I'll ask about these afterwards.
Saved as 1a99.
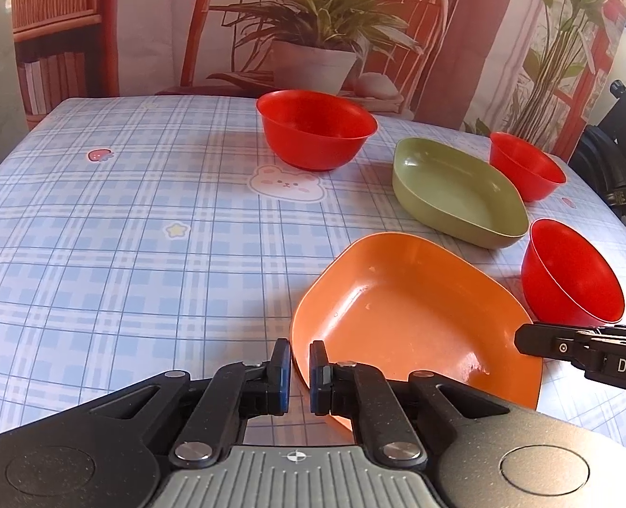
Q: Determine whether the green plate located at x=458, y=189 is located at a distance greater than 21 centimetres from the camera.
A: yes
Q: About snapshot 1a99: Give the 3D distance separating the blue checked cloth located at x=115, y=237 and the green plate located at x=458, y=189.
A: 31.1 centimetres
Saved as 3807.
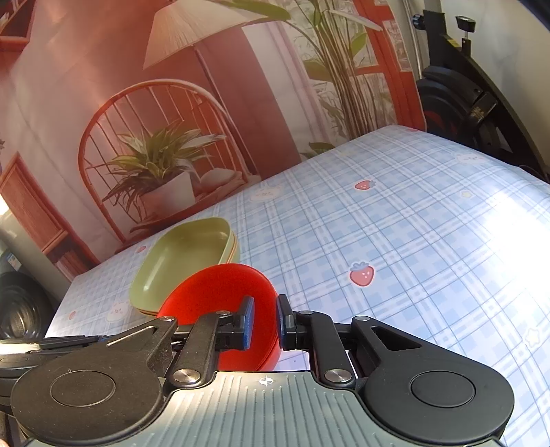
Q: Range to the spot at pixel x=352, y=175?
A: 38.0 centimetres
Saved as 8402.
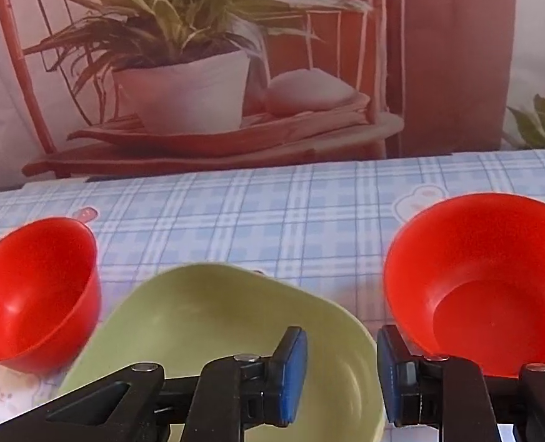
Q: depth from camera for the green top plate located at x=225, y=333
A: 25.0 centimetres
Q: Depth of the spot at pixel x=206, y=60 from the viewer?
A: 44.1 centimetres
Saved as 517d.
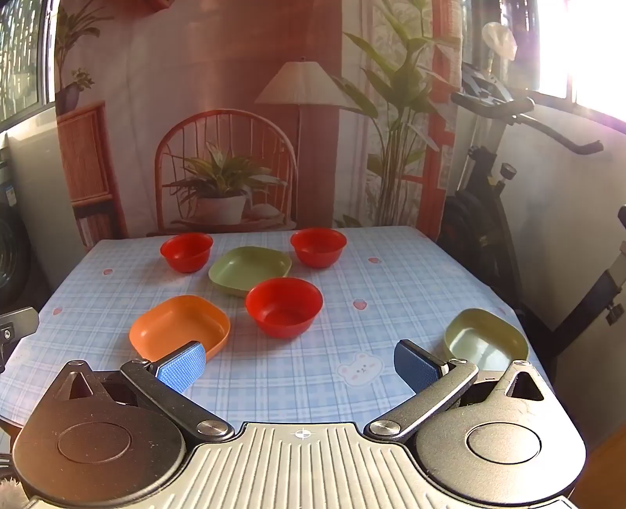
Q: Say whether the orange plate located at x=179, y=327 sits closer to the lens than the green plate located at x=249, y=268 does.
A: yes
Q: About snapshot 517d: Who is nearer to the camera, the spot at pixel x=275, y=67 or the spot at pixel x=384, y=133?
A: the spot at pixel x=275, y=67
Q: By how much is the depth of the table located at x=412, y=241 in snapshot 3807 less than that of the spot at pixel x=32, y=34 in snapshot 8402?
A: 19.2 centimetres
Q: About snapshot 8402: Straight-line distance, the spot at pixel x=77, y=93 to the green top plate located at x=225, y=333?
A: 36.0 centimetres
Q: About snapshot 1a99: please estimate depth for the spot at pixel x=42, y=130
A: 29.6 centimetres
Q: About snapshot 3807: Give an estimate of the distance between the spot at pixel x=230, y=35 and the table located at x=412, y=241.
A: 52.4 centimetres
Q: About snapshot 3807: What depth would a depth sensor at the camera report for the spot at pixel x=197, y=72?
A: 45.9 centimetres
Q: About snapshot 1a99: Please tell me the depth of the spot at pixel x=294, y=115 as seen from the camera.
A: 33.1 centimetres
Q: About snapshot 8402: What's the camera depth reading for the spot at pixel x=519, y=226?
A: 24.0 centimetres
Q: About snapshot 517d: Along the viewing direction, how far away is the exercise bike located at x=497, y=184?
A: 75.9 centimetres
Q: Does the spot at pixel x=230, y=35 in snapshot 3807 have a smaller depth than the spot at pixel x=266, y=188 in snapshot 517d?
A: yes
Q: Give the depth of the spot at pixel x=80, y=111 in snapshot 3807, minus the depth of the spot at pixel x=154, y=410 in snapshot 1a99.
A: 37.6 centimetres
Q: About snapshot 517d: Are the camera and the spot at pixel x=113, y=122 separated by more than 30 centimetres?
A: yes
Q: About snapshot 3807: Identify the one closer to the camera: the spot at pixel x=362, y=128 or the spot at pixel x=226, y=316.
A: the spot at pixel x=226, y=316
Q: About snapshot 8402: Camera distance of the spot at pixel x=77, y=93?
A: 47.9 centimetres
